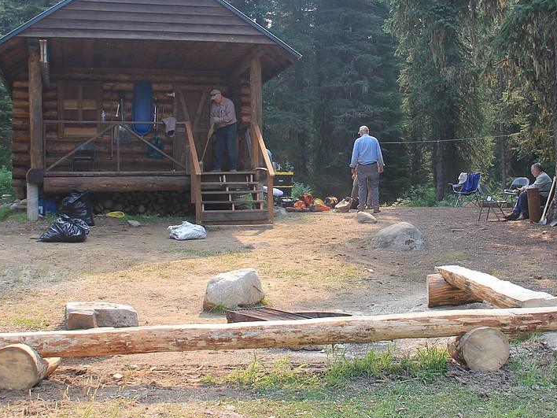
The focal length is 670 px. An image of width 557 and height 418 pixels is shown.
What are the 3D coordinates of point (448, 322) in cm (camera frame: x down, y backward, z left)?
(80, -465, -120)

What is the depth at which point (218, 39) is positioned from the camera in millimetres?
13389

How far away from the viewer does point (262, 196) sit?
1404cm

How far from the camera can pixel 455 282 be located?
6.41 meters

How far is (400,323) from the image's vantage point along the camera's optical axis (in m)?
4.64

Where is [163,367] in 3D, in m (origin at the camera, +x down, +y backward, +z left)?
(1.12, -4.90, 0.81)

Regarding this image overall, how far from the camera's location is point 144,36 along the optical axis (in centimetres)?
1312

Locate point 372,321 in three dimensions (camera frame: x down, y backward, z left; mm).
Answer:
(785, -4664, -658)

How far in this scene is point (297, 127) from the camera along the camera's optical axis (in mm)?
33209

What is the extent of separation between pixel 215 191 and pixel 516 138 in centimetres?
1006

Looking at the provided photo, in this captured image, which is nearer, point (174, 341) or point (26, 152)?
point (174, 341)

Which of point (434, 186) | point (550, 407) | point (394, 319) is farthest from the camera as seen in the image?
point (434, 186)

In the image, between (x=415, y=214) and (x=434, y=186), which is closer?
(x=415, y=214)

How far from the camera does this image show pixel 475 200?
2209 centimetres

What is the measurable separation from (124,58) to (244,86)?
9.35 ft

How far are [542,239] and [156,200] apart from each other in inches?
341

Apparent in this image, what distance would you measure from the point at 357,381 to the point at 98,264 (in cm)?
572

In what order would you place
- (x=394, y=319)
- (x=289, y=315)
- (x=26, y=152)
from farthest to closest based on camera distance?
1. (x=26, y=152)
2. (x=289, y=315)
3. (x=394, y=319)

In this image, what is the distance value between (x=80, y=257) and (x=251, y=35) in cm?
604

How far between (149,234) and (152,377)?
805 cm

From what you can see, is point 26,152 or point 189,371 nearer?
point 189,371

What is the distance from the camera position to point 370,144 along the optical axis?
14.9 metres

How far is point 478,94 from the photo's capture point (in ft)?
88.7
